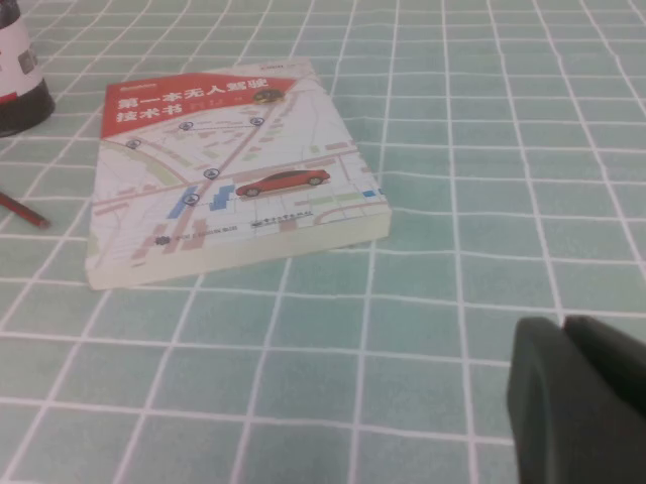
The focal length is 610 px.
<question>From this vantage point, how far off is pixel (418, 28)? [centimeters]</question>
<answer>Pixel (418, 28) sits about 59.1 centimeters away.</answer>
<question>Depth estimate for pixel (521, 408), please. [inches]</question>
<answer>Close to 4.3 inches.</answer>
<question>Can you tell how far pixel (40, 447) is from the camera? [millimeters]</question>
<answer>Maybe 260 millimeters.</answer>
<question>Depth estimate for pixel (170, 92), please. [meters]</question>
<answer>Its depth is about 0.484 meters.</answer>
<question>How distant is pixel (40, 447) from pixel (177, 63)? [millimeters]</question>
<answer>Around 401 millimeters.</answer>
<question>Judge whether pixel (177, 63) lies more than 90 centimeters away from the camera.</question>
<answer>no</answer>
